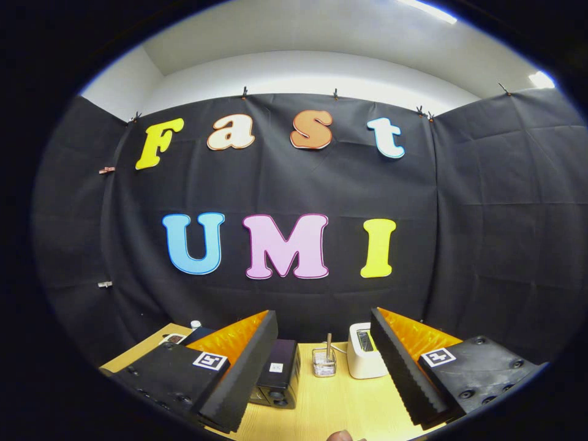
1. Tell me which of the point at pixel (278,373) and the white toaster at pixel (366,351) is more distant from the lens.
the white toaster
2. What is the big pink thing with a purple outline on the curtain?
It's a large decorative letter M.
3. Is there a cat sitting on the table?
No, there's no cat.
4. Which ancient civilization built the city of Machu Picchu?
The Inca
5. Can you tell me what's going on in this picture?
A fisheye view shows a two-jawed gripper over a wooden table with a few objects on it, in front of a black curtain decorated with big colorful letters.
